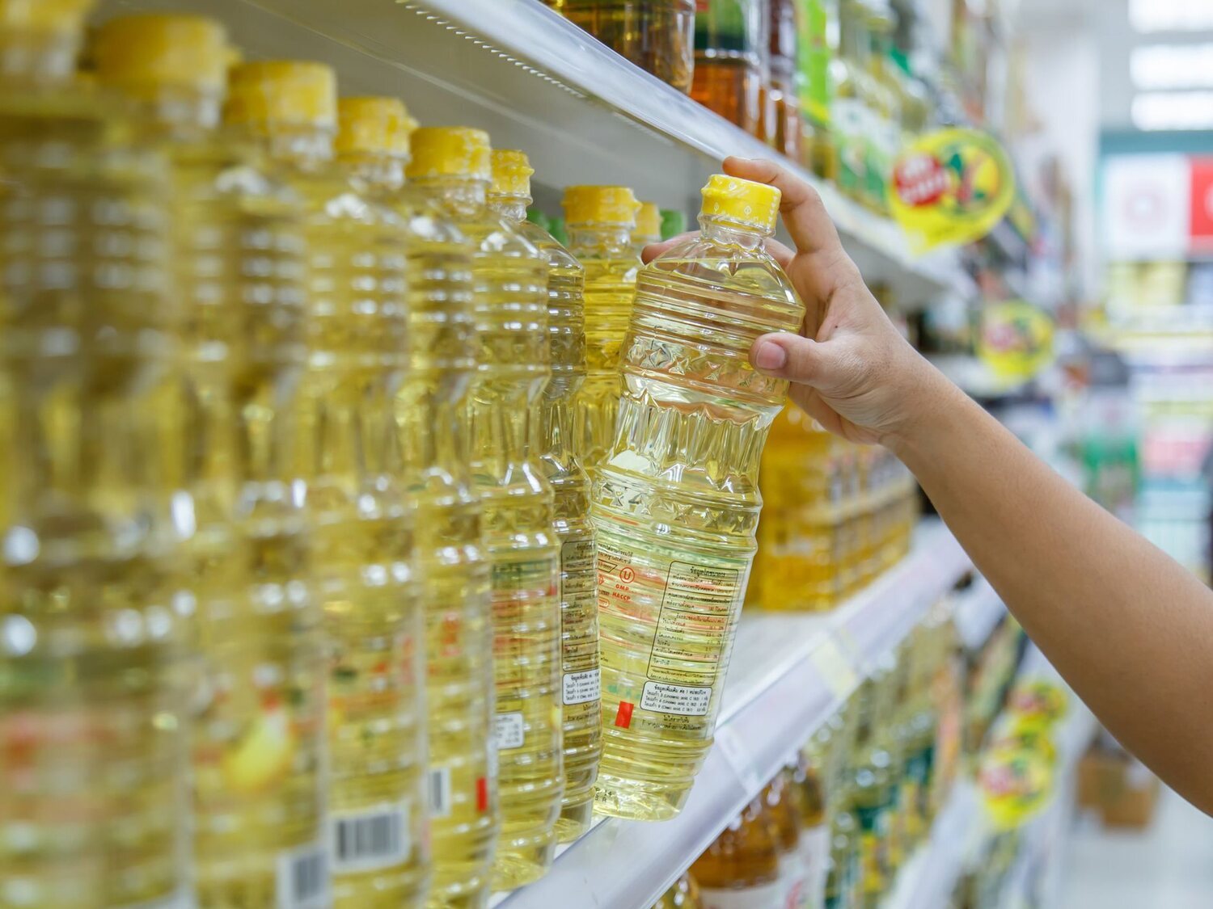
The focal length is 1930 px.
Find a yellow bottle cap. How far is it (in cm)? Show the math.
Pixel: (162, 53)
Opposite edges: (95, 52), (228, 53)
Size in the image = sqrt((228 - 95)^2 + (53 - 52)^2) = 133 px
True size ≈ 3.3 cm
Distance = focal length * true size / size in the image = 1930 * 3.3 / 133 = 47.9 cm
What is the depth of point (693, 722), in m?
0.68
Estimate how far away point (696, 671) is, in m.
0.68
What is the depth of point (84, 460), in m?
0.46
